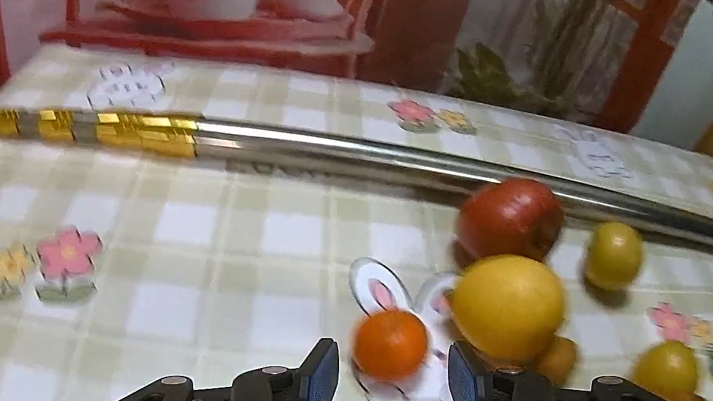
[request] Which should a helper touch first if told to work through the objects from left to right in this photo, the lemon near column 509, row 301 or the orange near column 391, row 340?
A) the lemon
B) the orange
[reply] B
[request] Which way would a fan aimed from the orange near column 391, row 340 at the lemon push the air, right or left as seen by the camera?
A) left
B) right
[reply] B
